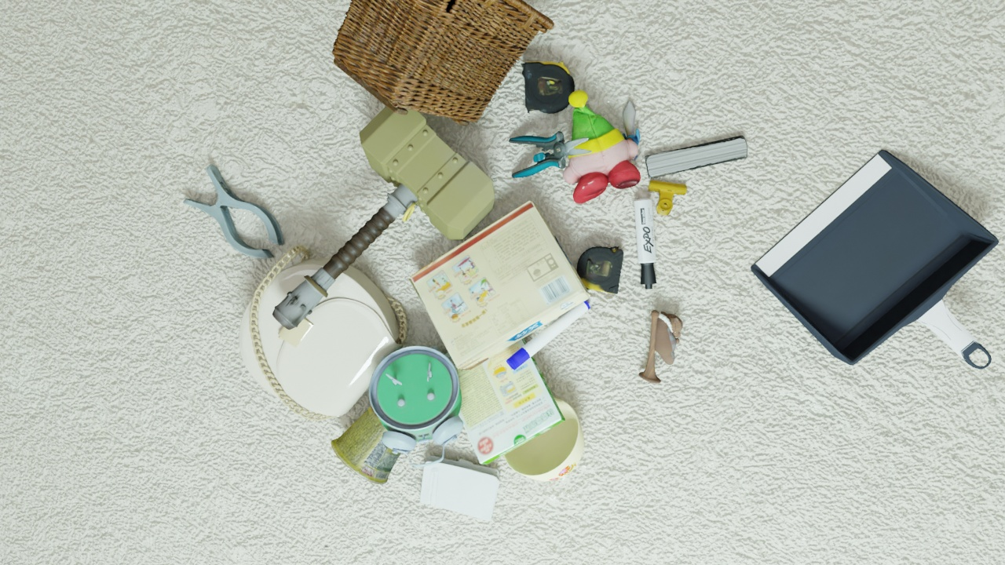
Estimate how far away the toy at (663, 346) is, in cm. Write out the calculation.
Edges: (668, 313), (654, 383)
True size across the line of sight ≈ 10.0 cm
Size in pixels = √((668 - 654)² + (383 - 313)²) = 71 px
Focal length ≈ 720 px
Depth = focal length × true size / size in pixels = 720 × 10.0 / 71 = 101.4 cm
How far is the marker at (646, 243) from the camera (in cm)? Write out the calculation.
Edges: (643, 198), (649, 289)
True size across the line of sight ≈ 12.6 cm
Size in pixels = √((649 - 643)² + (289 - 198)²) = 91 px
Depth = focal length × true size / size in pixels = 720 × 12.6 / 91 = 99.7 cm
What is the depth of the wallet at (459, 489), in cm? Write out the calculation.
Edges: (422, 476), (497, 496)
True size across the line of sight ≈ 11.6 cm
Size in pixels = √((497 - 422)² + (496 - 476)²) = 78 px
Depth = focal length × true size / size in pixels = 720 × 11.6 / 78 = 107.1 cm
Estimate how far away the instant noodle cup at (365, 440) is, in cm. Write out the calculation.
Edges: (343, 432), (387, 480)
True size across the line of sight ≈ 9.5 cm
Size in pixels = √((387 - 343)² + (480 - 432)²) = 65 px
Depth = focal length × true size / size in pixels = 720 × 9.5 / 65 = 105.2 cm
